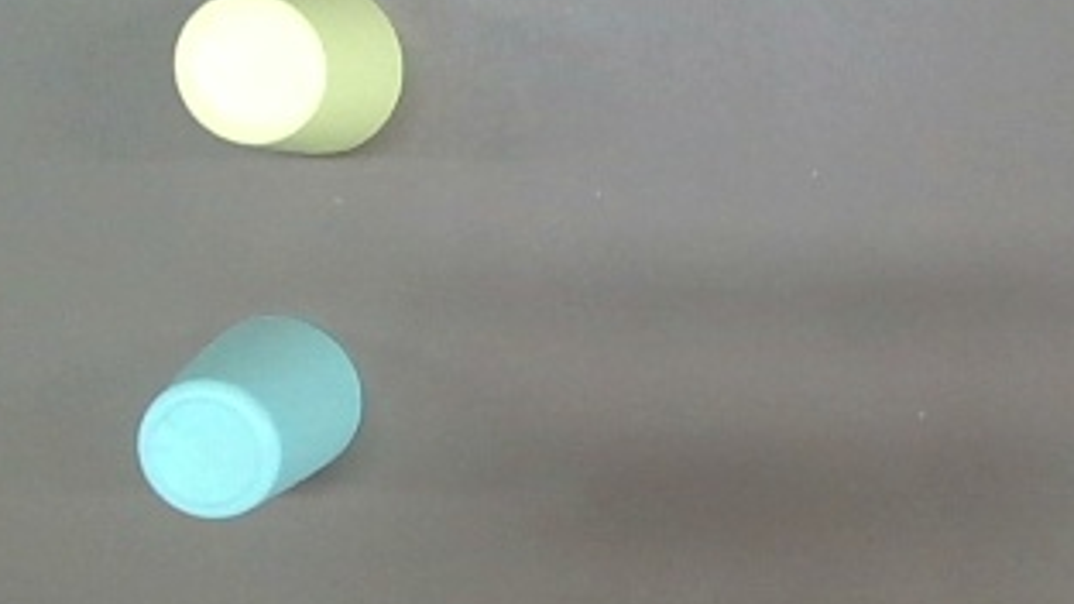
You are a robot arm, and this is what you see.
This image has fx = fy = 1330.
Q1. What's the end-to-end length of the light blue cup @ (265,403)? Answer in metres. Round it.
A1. Approximately 0.10 m

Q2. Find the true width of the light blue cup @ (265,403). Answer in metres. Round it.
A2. Approximately 0.06 m

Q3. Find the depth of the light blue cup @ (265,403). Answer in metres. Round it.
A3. Approximately 0.52 m

